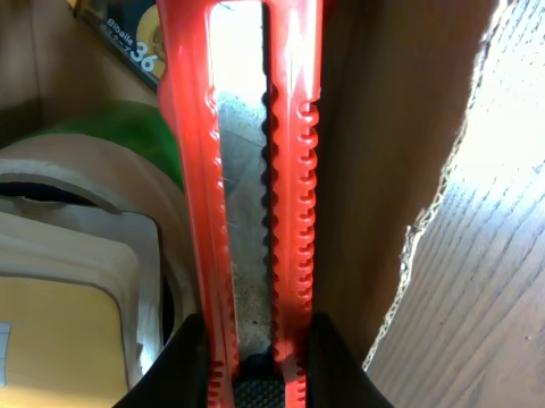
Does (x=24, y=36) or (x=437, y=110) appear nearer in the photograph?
(x=437, y=110)

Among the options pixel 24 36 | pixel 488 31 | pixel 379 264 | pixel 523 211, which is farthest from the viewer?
pixel 523 211

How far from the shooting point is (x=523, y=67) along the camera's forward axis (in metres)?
0.146

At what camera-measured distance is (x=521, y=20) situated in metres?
0.139

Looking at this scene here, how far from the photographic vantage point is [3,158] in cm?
9.6

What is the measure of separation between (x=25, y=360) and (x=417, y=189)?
9.5 centimetres

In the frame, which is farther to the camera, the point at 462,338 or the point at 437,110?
the point at 462,338

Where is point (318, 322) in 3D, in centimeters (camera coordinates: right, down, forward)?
(1.1, 2.8, 8.6)

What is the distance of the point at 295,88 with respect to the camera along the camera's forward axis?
2.47 inches

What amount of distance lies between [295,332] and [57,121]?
143 millimetres

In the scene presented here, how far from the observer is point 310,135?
0.219ft

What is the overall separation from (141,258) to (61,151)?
4.3 cm

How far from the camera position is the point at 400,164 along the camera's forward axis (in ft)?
0.266

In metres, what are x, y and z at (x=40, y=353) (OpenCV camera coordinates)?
(-0.054, 0.035, 0.082)

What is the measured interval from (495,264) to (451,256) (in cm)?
2.2

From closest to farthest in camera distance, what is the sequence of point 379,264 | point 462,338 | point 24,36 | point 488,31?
point 488,31, point 379,264, point 24,36, point 462,338

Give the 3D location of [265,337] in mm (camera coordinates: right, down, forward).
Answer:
(-2, 31, 86)

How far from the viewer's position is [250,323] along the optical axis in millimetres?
84

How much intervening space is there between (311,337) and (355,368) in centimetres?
1.5

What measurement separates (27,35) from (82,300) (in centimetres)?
12.9

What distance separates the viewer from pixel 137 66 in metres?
0.146

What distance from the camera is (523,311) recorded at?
20.0 cm

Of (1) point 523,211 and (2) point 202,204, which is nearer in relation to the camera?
(2) point 202,204
